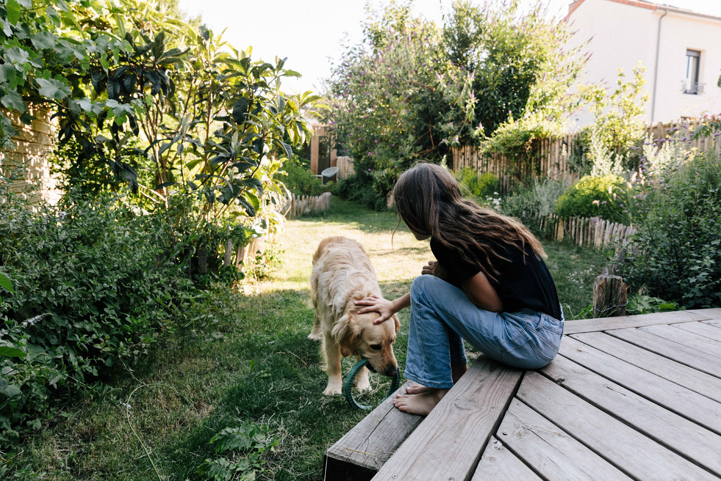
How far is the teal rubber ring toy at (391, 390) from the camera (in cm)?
234.8
